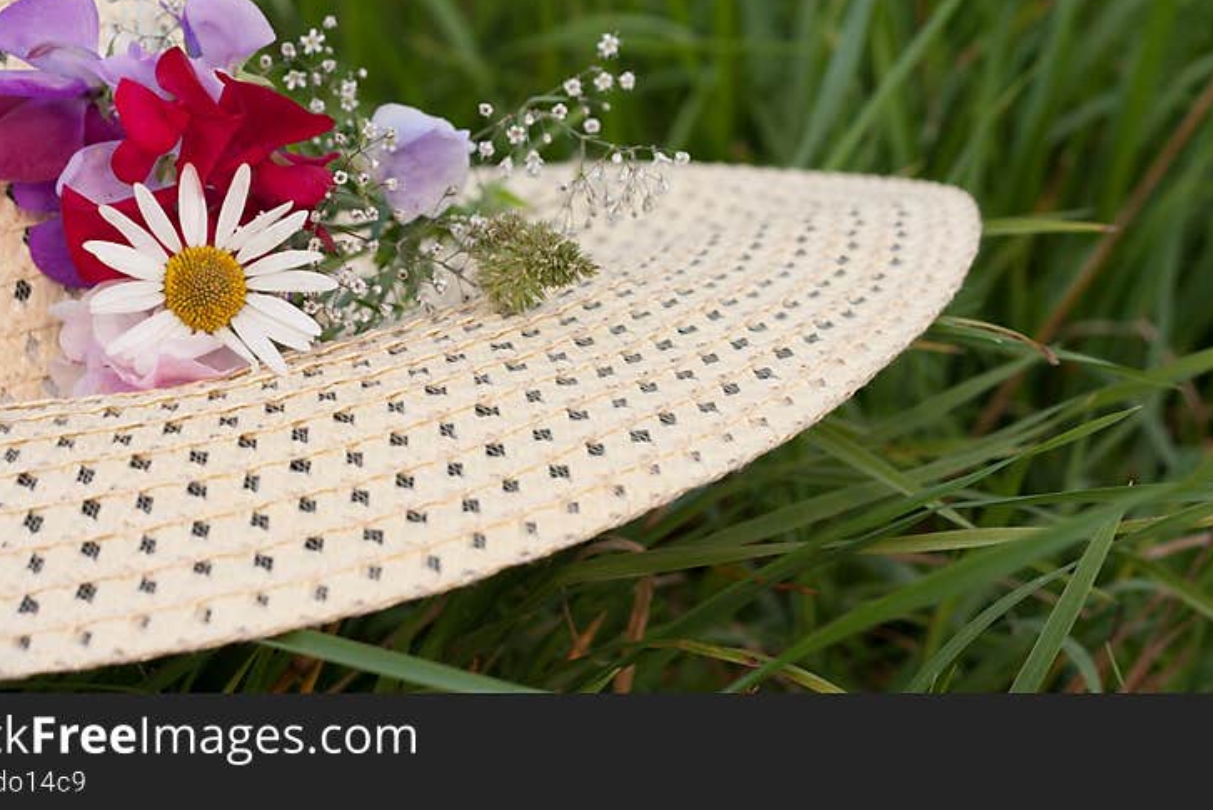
Measure the white daisy near column 209, row 276 for me, longest side. Measure in cm.
4.8 cm end to end.
Where along the depth axis is the purple flower near column 65, row 94, counting from the camera? Measure in cm.
Around 45.3 cm.
